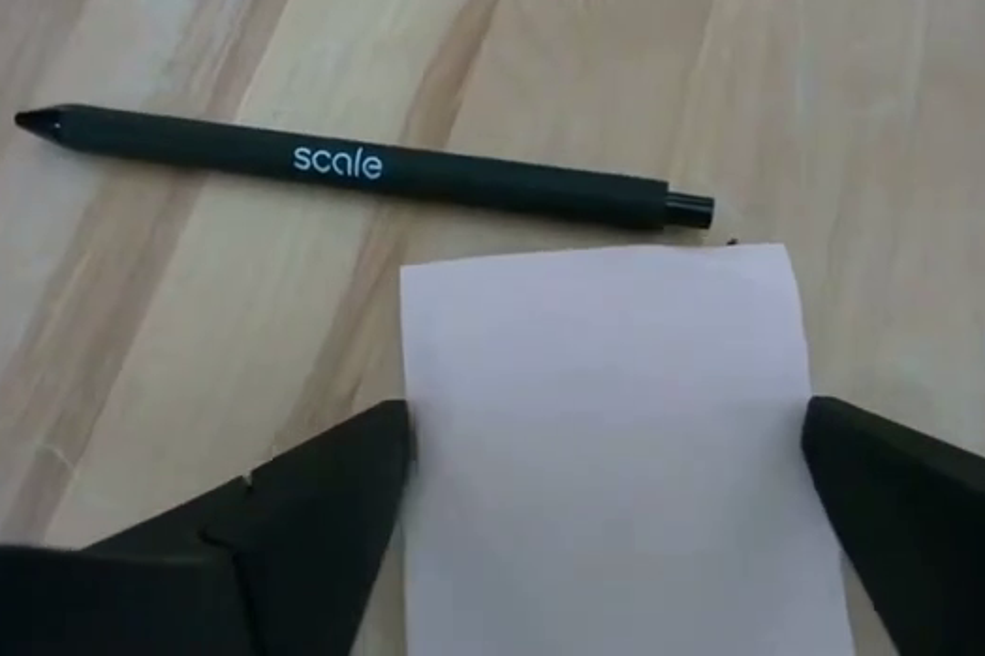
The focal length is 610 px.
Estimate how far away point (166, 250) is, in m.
0.112
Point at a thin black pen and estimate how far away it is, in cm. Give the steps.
Location: (358, 166)
Edges: (16, 123), (714, 213)
Apparent span = √((714 − 16)² + (213 − 123)²) = 704 px
Physical span ≈ 13.1 cm
Distance = focal length × physical span / apparent span = 610 × 13.1 / 704 = 11.4 cm
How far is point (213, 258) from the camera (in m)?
0.111
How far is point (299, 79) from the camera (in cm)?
11.8
